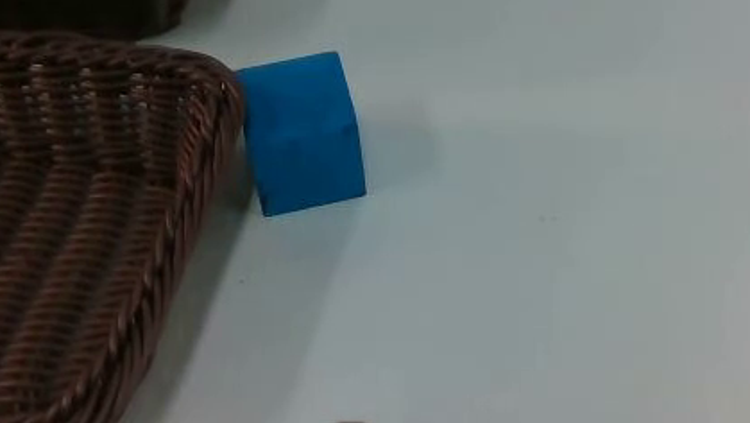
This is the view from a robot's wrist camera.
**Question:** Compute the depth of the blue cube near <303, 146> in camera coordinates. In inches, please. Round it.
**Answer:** Around 19 inches

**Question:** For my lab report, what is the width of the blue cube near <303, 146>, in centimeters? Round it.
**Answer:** Around 5 centimeters

